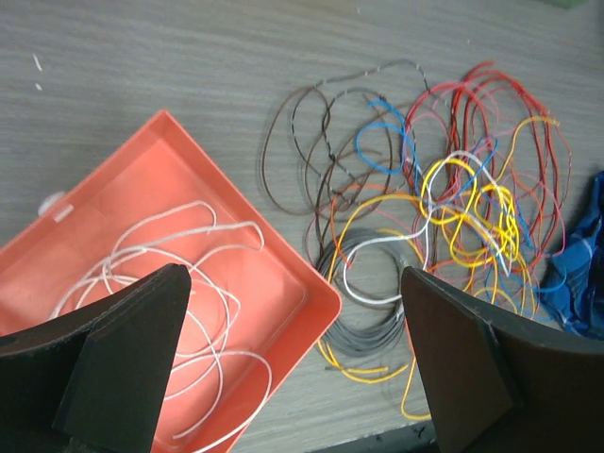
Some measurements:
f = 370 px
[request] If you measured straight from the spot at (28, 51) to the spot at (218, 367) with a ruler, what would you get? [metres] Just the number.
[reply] 0.280
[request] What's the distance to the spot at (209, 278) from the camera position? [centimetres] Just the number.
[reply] 31.0
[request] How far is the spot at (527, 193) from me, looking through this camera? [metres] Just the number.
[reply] 0.473
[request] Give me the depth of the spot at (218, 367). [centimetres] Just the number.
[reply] 31.1
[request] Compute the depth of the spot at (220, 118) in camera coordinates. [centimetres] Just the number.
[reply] 32.0
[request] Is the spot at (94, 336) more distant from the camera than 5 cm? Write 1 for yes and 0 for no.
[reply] 1
